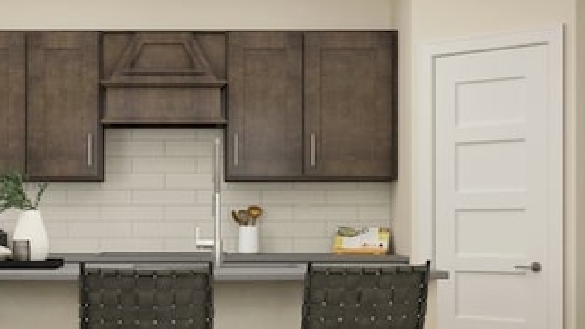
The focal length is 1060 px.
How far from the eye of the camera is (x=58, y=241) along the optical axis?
6.82m

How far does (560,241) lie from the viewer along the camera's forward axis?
5718mm

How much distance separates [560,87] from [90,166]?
110 inches

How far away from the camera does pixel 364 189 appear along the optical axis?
22.9 ft

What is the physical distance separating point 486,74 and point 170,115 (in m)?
1.93

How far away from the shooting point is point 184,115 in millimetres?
6615

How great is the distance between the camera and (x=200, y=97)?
21.8ft

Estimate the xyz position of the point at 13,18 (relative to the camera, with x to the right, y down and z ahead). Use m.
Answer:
(-1.80, -0.95, 6.75)

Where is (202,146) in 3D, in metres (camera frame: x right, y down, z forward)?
(-0.59, -0.12, 6.93)

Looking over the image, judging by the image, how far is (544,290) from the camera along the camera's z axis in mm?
5763

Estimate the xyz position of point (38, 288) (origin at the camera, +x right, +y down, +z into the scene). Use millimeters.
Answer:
(-1048, 512, 4275)

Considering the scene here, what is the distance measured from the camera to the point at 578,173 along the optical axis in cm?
571

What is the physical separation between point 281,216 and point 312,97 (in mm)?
834

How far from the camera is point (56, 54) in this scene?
6.56m

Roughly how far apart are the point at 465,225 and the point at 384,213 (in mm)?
995

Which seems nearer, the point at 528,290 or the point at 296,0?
the point at 528,290

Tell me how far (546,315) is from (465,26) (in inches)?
65.9

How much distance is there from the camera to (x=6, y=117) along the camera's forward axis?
6.50 metres

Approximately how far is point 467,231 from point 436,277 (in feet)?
5.87
